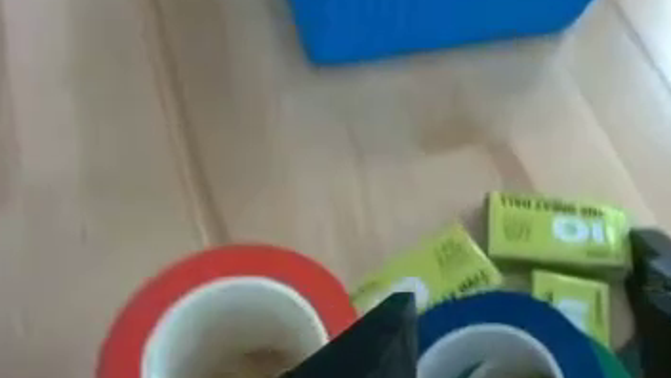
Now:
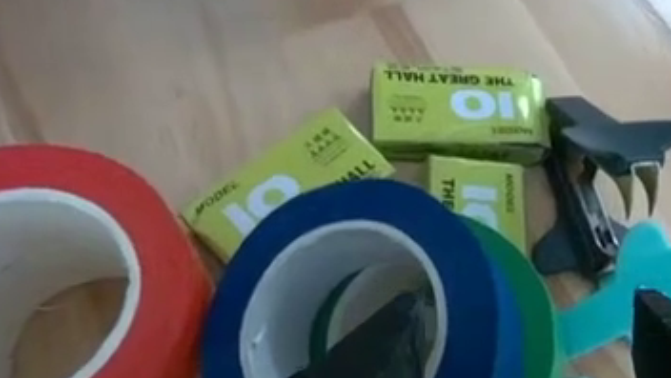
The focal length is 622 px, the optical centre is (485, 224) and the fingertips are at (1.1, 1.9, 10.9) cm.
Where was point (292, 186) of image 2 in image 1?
[422, 287]
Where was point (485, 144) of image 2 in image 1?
[578, 263]
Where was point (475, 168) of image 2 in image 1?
[570, 284]
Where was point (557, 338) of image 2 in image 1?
out of view
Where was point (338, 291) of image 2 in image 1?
out of view
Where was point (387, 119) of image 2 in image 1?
[500, 237]
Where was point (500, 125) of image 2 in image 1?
[592, 248]
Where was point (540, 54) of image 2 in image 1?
[624, 188]
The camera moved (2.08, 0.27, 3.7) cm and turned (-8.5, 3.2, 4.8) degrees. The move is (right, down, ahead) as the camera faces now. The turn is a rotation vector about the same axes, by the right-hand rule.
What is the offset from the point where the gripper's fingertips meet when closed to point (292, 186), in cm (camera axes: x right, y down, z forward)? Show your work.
In image 1: (422, 287)
Lens distortion: small
Corrected for the turn = (422, 287) rotated by (8.5, -3.2, -4.8) degrees = (389, 201)
Shift in x = 389 - 292 = 97 px
Pixels from centre = 389 - 485 = -96 px
Depth = (focal length * move right - pixels from centre * move ahead) / shift = (622 * 2.08 - (-96) * 3.7) / 97 = (1293.76 - (-355.2)) / 97 = 1648.96 / 97 = 17.0 cm
Right of the camera = (x - centre x) * depth / focal length = (292 - 485) * 17.0 / 622 = -5.3 cm
Down from the camera = (y - centre y) * depth / focal length = (186 - 224) * 17.0 / 622 = -1.0 cm
Offset = (right, down, depth) - fingertips = (-5.3, -1.0, 17.0) - (1.1, 1.9, 10.9) = (-6.4, -2.9, 6.1) cm
Between the fingers? no
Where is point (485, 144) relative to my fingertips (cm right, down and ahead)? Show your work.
In image 1: (578, 263)
Lens distortion: small
Corrected for the turn = (578, 263) rotated by (8.5, -3.2, -4.8) degrees = (542, 164)
Shift in x = 542 - 485 = 57 px
Pixels from centre = 542 - 485 = 57 px
Depth = (focal length * move right - pixels from centre * move ahead) / shift = (622 * 2.08 - 57 * 3.7) / 57 = (1293.76 - 210.9) / 57 = 1082.86 / 57 = 19.0 cm
Right of the camera = (x - centre x) * depth / focal length = (485 - 485) * 19.0 / 622 = 0.0 cm
Down from the camera = (y - centre y) * depth / focal length = (144 - 224) * 19.0 / 622 = -2.4 cm
Offset = (right, down, depth) - fingertips = (0.0, -2.4, 19.0) - (1.1, 1.9, 10.9) = (-1.1, -4.3, 8.1) cm
Between the fingers? no
